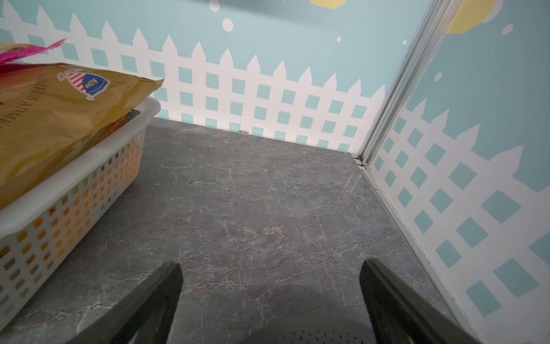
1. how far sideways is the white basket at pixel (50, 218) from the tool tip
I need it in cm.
Left by 17.3 centimetres.
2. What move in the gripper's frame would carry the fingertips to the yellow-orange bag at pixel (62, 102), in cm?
Left by 17.9 centimetres, then up by 6.1 centimetres, then forward by 10.5 centimetres.
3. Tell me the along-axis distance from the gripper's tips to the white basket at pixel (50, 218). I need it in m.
0.054 metres.
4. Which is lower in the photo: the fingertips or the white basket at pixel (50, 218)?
The fingertips.
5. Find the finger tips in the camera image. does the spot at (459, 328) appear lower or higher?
Lower.
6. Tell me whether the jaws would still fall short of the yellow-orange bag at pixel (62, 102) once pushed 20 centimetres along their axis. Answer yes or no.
No.
